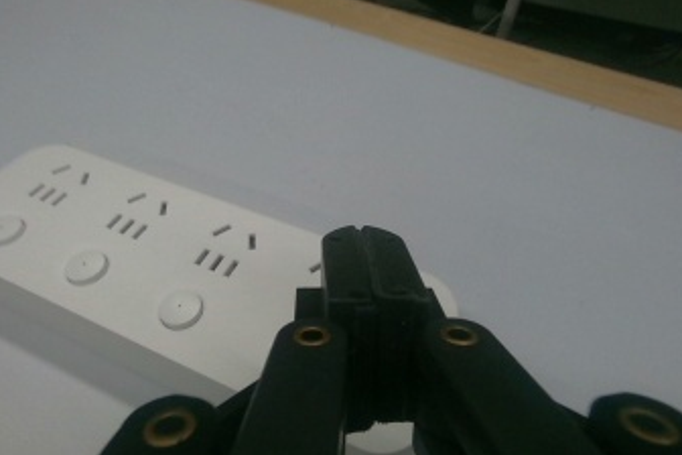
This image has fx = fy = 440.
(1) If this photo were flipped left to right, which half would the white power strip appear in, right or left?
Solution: right
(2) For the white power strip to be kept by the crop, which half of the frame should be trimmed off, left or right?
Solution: right
